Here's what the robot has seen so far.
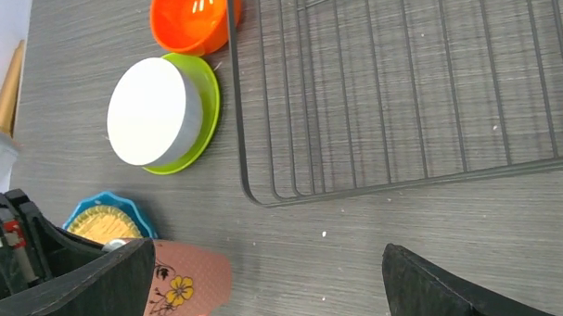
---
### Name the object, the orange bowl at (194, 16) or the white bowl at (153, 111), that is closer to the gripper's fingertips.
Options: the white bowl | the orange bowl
the white bowl

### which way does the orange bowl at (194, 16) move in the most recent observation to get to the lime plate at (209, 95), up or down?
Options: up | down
down

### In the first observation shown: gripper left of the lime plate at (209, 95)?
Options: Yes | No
No

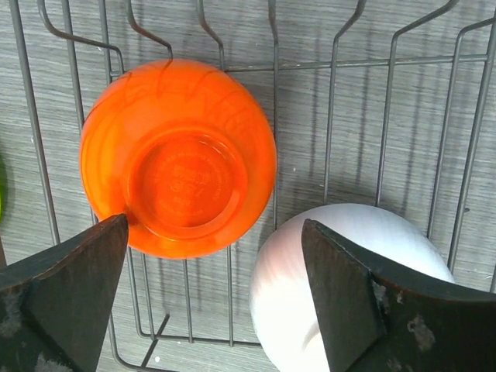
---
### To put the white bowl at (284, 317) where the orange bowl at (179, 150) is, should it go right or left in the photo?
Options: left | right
left

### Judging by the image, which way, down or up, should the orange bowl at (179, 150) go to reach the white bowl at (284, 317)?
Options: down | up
down

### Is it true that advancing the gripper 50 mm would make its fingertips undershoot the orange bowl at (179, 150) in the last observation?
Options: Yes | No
No

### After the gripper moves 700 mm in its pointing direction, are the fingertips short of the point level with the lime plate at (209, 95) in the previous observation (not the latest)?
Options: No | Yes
No

